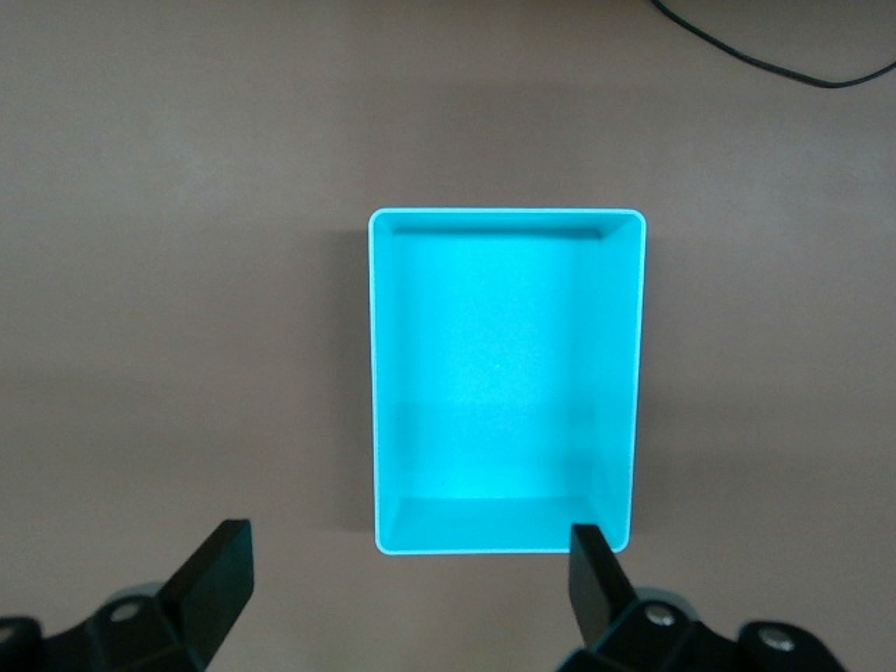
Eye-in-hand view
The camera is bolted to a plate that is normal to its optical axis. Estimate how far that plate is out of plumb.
approximately 82 deg
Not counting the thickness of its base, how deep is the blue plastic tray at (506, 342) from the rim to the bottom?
approximately 4 inches
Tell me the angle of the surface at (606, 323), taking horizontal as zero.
approximately 80 deg
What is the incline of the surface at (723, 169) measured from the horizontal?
approximately 0 deg
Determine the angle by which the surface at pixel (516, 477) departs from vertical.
approximately 89 deg
